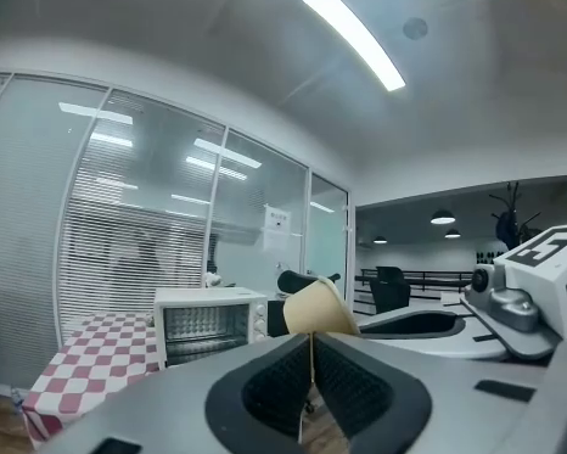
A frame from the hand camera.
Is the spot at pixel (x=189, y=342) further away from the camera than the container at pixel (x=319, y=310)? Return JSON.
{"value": true}
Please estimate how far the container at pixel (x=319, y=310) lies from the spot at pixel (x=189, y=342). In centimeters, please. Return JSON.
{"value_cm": 79.0}
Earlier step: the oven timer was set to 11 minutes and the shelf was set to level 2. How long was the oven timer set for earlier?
The oven timer was set for 11 minutes.
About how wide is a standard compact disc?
A standard compact disc is 12 centimetres in diameter.
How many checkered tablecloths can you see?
Just one
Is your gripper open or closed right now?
It is closed
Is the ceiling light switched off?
No
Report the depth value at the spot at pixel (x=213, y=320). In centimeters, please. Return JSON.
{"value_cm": 79.3}
